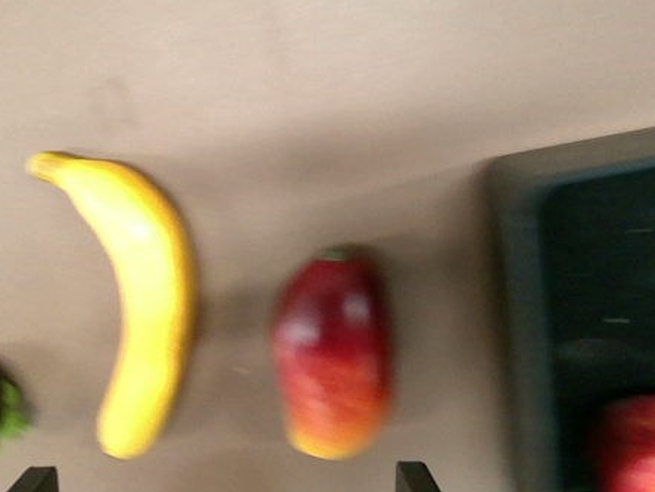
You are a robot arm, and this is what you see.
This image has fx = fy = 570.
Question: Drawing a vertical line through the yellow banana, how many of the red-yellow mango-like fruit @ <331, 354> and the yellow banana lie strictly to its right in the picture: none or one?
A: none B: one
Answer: B: one

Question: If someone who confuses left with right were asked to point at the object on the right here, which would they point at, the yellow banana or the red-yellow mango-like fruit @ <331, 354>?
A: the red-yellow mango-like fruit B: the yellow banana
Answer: B: the yellow banana

